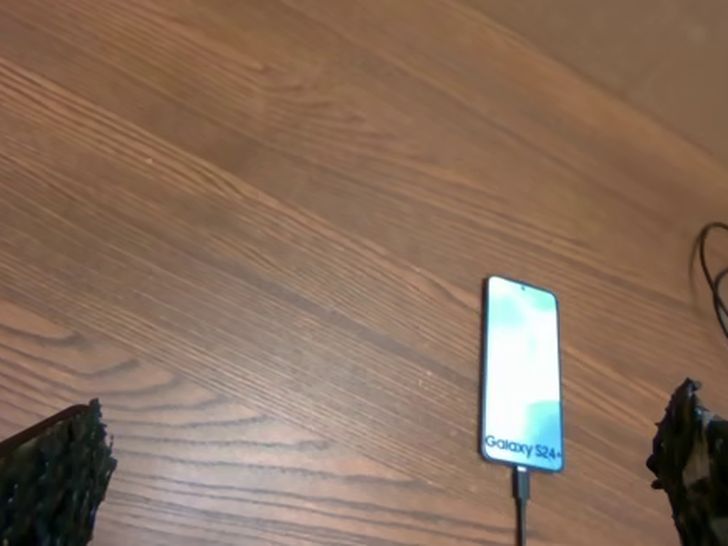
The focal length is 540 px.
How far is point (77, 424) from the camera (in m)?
0.09
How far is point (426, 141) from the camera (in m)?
0.53
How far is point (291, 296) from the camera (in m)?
0.41
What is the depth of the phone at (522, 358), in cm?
45.3
